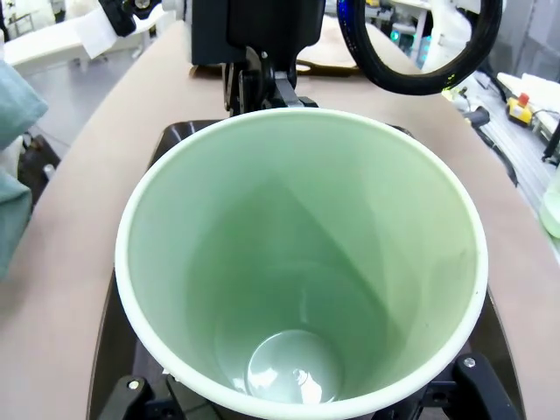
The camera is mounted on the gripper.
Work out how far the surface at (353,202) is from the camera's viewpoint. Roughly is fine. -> Around 5 inches
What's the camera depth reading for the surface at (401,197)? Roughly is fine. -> Around 4 inches
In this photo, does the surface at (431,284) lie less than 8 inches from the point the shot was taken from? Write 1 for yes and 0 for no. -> 1
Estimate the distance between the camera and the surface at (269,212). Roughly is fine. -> Around 5 inches
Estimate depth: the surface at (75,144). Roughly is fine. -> Around 14 inches
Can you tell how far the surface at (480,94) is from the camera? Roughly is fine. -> Around 36 inches
